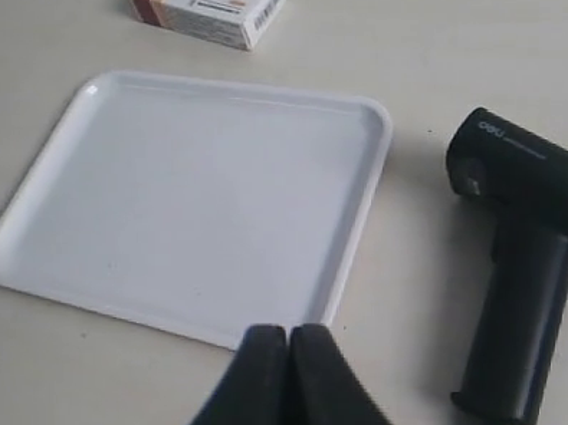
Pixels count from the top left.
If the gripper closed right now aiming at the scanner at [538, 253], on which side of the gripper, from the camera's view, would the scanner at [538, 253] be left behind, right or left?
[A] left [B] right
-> B
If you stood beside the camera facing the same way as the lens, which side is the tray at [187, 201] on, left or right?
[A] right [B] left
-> B
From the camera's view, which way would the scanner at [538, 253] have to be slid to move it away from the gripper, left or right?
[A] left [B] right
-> B
